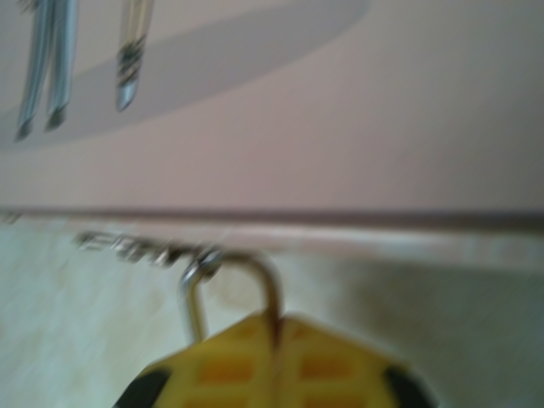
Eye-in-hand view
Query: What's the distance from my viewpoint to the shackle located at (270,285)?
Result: 91 mm
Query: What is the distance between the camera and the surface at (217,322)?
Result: 146 mm
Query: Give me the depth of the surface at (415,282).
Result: 104 mm
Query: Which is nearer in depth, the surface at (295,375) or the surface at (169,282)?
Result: the surface at (295,375)
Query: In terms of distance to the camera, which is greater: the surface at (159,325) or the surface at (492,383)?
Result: the surface at (159,325)
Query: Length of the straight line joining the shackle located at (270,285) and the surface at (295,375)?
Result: 31 mm
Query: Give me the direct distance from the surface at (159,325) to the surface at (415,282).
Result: 124 mm
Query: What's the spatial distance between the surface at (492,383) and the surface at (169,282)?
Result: 135 mm
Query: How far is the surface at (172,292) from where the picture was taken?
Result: 164 mm
